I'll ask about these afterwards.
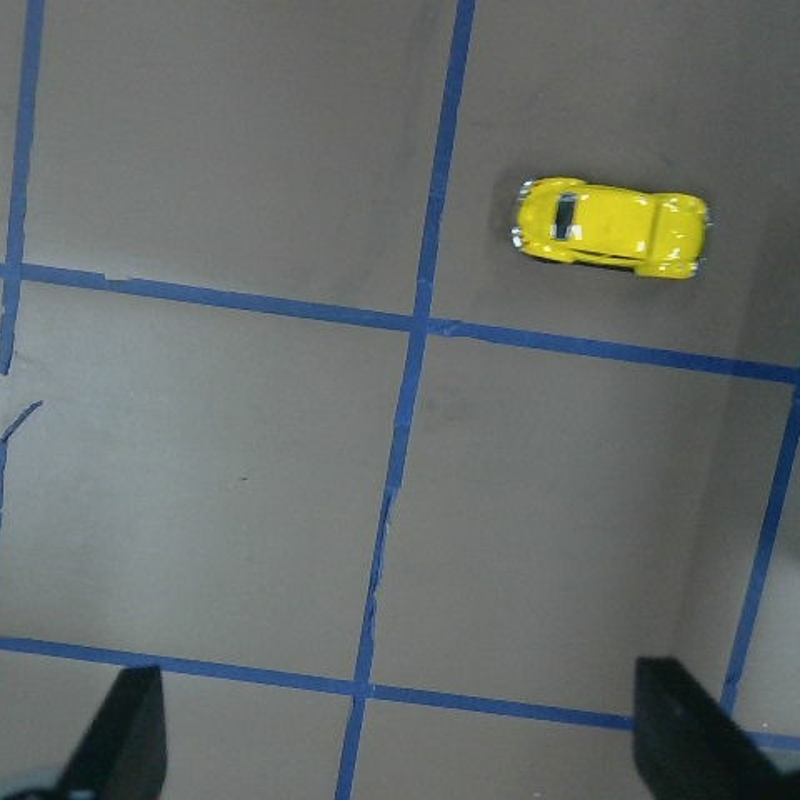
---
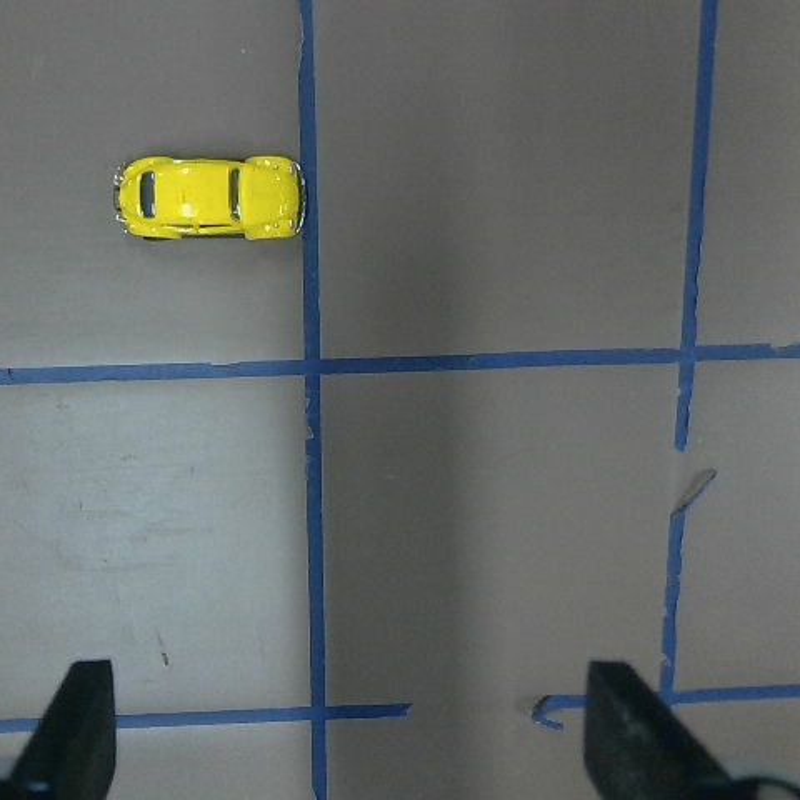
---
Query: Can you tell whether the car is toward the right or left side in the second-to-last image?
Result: right
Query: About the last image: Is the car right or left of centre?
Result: left
